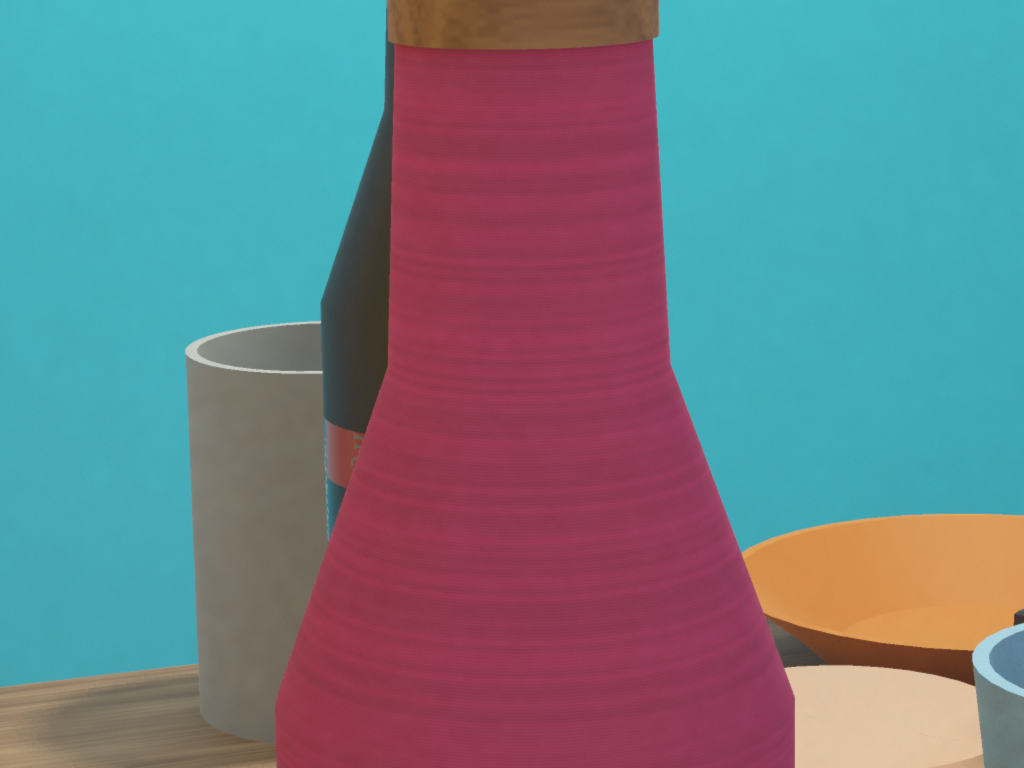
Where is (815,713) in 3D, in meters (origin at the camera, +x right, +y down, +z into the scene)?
(0.068, 0.074, 0.663)

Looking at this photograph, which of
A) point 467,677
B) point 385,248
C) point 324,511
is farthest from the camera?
point 324,511

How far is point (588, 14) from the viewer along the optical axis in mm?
313

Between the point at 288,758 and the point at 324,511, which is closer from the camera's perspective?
the point at 288,758

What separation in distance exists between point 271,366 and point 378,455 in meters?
0.478

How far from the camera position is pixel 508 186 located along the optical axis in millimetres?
315

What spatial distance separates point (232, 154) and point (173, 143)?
0.078ft

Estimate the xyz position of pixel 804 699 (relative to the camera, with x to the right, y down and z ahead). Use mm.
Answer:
(67, 72, 673)

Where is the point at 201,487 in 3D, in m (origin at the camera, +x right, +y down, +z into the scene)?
(-0.080, 0.027, 0.762)

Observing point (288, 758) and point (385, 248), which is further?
point (385, 248)

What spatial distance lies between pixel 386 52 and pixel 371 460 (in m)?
0.271

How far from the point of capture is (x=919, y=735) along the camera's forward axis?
2.123ft

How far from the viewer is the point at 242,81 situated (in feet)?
3.728

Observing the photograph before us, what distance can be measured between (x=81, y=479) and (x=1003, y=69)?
42.4 centimetres

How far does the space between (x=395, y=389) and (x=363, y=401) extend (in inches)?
10.14

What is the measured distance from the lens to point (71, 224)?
1.124 meters

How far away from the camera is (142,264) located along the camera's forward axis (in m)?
1.136

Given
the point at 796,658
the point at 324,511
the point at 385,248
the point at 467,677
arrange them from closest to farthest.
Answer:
the point at 467,677 < the point at 385,248 < the point at 324,511 < the point at 796,658

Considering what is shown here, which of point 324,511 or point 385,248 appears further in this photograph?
point 324,511

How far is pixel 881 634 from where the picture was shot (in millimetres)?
831

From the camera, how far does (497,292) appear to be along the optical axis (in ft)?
1.041

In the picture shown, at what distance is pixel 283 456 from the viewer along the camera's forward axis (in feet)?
2.434

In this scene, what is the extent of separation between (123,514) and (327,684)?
0.837 metres
